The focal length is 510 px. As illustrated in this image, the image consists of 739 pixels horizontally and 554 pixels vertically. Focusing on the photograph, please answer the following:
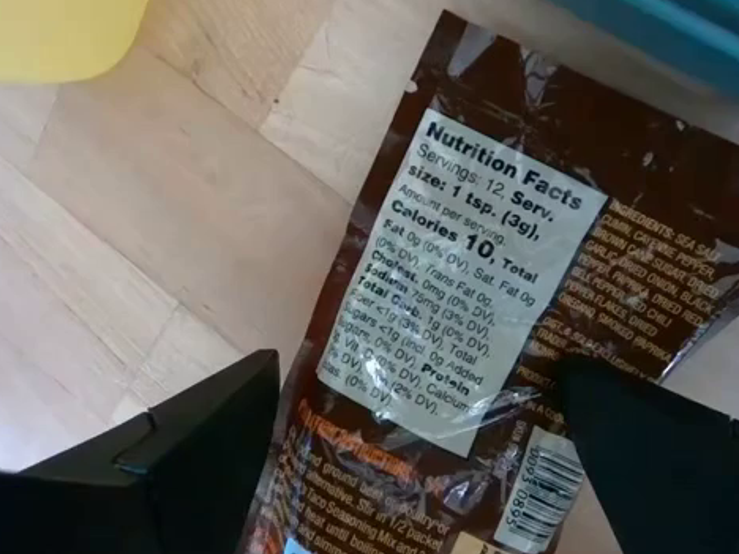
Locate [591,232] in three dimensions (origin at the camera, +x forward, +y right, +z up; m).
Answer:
(0.088, 0.038, 0.008)

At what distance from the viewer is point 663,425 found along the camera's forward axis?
74mm

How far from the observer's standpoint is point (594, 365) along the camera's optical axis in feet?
0.306

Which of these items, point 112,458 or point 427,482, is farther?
point 427,482

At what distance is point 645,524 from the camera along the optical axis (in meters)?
0.079

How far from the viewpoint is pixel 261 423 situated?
94mm

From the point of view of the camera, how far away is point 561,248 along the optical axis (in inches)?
3.53

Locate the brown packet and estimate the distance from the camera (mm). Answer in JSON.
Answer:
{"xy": [510, 295], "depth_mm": 93}

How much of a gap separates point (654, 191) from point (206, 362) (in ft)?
0.303

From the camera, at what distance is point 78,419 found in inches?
4.74

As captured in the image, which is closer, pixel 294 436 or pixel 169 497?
pixel 169 497

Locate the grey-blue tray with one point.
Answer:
(723,41)

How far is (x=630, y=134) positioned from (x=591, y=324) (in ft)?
0.108

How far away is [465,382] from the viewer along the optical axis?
9.7 centimetres

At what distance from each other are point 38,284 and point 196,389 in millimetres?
57

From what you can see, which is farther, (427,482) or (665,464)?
(427,482)

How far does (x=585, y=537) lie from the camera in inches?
4.01

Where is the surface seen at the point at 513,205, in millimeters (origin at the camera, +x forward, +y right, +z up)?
(90, 25, 12)

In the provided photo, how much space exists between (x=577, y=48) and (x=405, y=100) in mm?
29
